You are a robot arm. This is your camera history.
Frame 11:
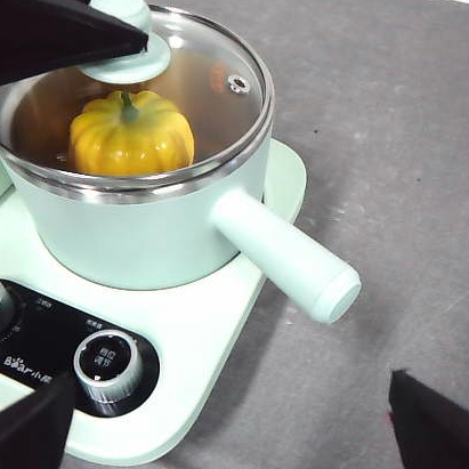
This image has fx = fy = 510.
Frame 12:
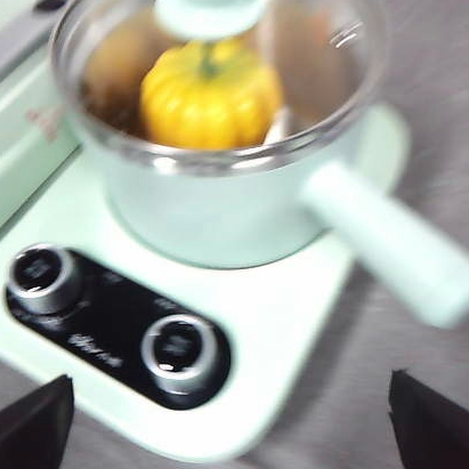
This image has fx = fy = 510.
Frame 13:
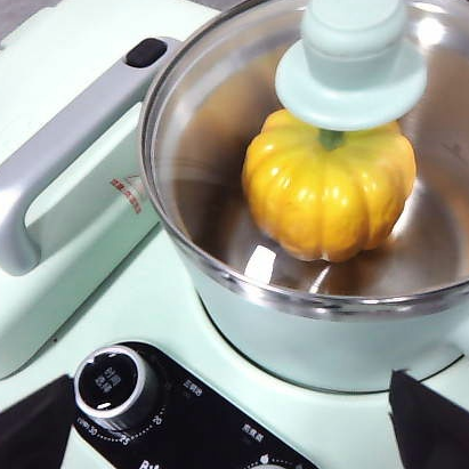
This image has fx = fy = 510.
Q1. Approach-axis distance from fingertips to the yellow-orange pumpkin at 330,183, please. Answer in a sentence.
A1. The approach-axis offset between the TCP and the yellow-orange pumpkin at 330,183 is 11.7 cm.

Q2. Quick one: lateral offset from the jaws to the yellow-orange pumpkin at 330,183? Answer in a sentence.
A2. The horizontal offset in the image from the tool tip to the yellow-orange pumpkin at 330,183 is 4.3 cm right.

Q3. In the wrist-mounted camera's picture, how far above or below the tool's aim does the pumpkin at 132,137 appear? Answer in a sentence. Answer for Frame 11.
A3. To bring the jaws onto the pumpkin at 132,137 vertically in the wrist view, the gripper should travel 3.1 cm up.

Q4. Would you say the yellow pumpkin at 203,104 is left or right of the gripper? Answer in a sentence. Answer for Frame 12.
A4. To line up with the yellow pumpkin at 203,104, the gripper must shift left.

